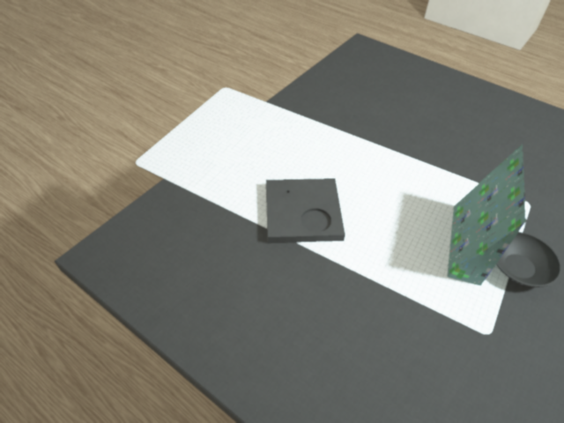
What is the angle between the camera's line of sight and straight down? about 40°
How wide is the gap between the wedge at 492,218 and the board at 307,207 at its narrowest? about 16 centimetres
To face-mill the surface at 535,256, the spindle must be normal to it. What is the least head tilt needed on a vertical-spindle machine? about 32°
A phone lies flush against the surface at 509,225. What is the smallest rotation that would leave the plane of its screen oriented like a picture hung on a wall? about 18°
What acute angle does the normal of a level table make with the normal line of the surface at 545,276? about 36°
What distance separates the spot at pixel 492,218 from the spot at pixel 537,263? about 13 centimetres
